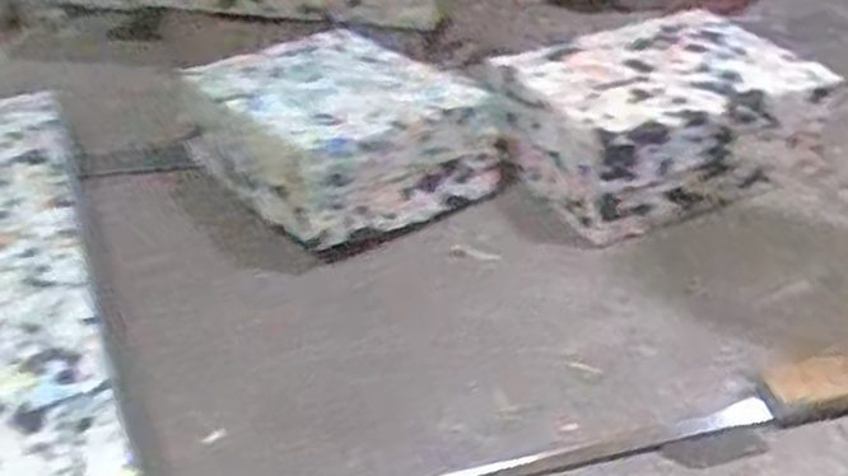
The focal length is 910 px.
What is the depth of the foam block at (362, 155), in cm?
71.2
